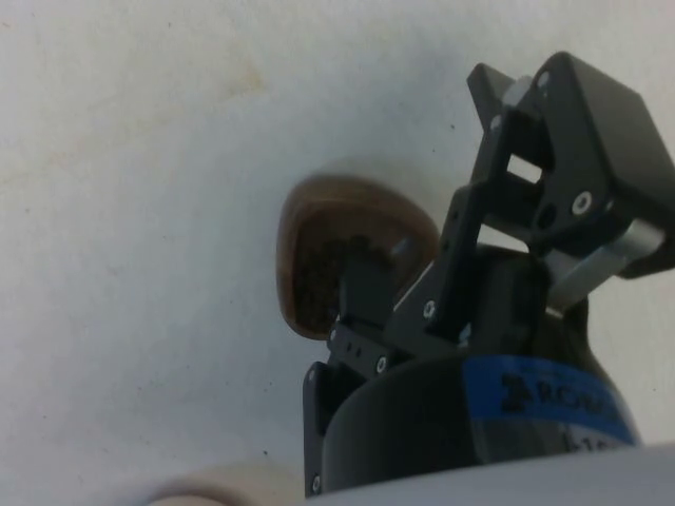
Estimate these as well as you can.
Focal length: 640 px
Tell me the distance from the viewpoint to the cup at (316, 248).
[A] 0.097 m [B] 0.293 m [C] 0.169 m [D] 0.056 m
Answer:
B
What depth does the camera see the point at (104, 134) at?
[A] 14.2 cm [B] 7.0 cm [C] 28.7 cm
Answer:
C
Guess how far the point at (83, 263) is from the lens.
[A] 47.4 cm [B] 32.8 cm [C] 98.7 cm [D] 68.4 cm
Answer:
B
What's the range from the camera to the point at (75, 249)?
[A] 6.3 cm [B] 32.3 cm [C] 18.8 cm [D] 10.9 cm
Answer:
B
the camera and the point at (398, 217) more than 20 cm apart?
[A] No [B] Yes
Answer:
B
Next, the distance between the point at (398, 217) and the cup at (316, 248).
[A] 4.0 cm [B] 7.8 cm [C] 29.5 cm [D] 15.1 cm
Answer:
A
